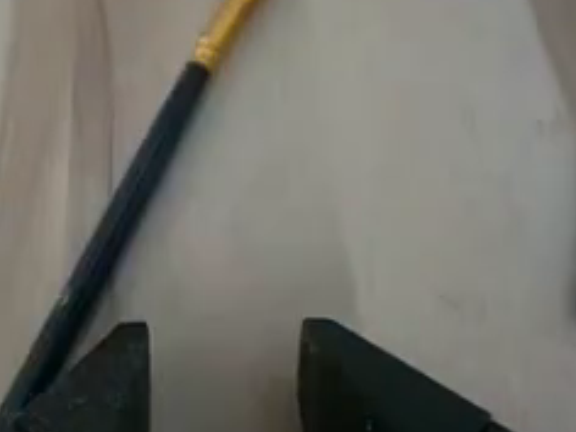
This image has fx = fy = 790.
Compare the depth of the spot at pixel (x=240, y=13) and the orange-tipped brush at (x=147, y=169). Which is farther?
spot at pixel (x=240, y=13)

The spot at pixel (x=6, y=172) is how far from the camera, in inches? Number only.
4.9

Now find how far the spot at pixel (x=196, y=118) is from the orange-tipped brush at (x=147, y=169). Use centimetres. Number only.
1.5

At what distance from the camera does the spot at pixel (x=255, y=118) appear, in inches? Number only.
5.5

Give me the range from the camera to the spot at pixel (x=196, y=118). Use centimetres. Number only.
13.6

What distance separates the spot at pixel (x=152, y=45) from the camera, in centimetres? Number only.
14.4

